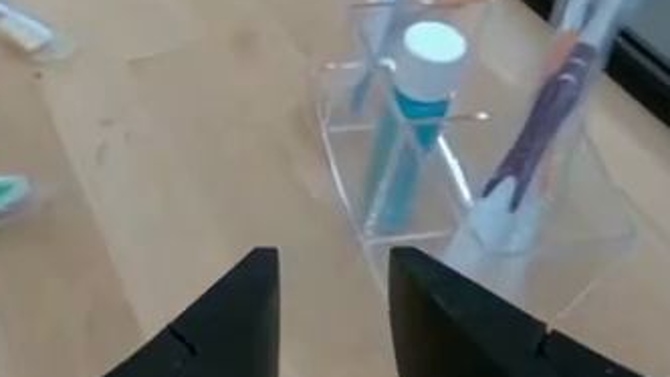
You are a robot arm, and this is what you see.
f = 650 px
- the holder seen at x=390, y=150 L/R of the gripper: right
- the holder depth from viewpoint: 0.253 m
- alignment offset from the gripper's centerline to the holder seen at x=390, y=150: 0.036 m right and 0.029 m down
